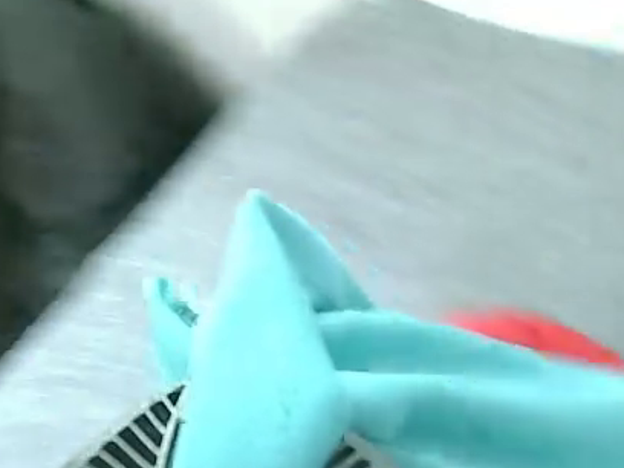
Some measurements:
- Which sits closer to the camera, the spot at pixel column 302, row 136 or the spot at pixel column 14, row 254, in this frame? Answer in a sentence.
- The nearer one is the spot at pixel column 302, row 136.
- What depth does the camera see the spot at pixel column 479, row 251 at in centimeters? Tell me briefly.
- Somewhere near 41.9 centimeters.
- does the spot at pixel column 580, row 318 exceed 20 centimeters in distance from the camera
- yes
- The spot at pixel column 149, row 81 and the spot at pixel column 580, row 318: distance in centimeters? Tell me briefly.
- Close to 40.0 centimeters.
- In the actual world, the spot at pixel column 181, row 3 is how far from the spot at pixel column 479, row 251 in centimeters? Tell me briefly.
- Roughly 51.1 centimeters in a straight line.
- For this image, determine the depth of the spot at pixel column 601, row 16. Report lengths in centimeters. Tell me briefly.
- Somewhere near 50.2 centimeters.
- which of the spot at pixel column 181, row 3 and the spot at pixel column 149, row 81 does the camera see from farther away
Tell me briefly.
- The spot at pixel column 181, row 3.
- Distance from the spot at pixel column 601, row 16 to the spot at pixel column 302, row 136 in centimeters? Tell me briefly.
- 22.1 centimeters
